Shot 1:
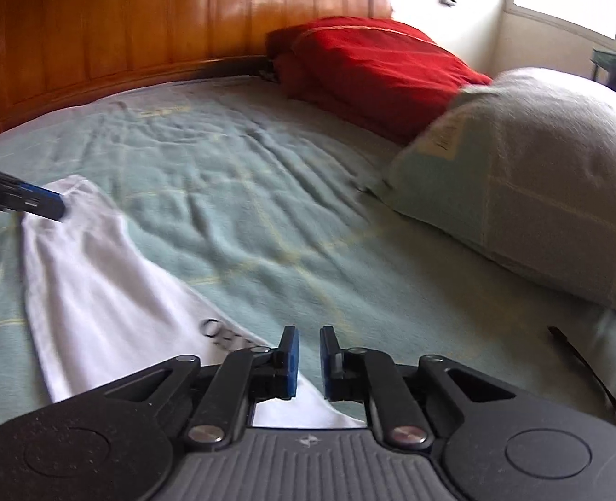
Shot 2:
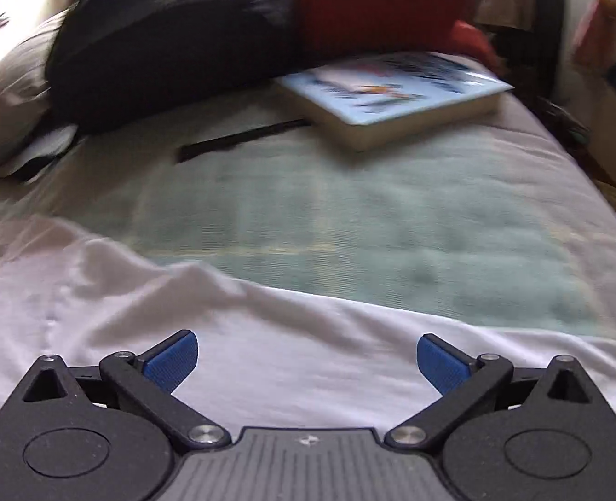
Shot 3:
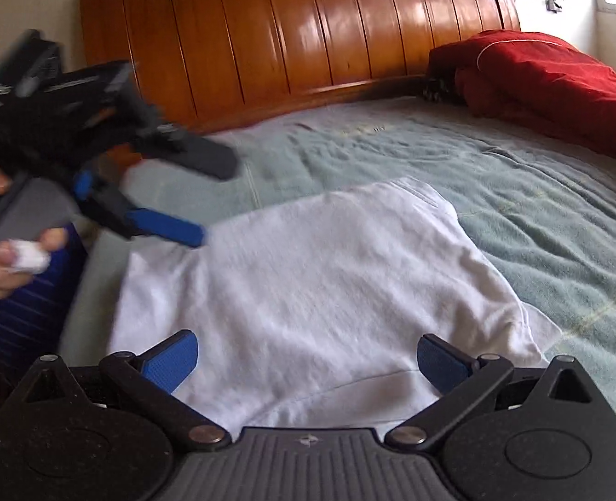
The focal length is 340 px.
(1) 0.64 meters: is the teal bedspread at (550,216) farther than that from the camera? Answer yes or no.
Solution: no
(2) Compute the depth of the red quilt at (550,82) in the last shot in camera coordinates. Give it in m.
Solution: roughly 0.475 meters
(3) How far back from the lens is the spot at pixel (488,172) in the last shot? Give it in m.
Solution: roughly 0.379 meters
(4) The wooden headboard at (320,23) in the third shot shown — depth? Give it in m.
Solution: roughly 0.778 meters
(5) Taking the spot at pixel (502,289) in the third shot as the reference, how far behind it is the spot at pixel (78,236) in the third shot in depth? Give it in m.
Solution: roughly 0.516 meters
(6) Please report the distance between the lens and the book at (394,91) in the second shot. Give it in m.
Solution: roughly 0.349 meters
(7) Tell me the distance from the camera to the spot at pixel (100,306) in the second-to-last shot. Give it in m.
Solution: roughly 0.191 meters
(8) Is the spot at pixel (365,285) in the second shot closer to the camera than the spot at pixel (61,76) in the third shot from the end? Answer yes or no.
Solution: yes
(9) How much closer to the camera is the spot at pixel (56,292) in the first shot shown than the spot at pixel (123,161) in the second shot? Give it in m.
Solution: 0.098 meters
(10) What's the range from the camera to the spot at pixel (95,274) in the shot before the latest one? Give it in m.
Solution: roughly 0.209 meters
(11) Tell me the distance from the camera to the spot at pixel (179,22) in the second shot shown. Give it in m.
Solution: roughly 0.288 meters
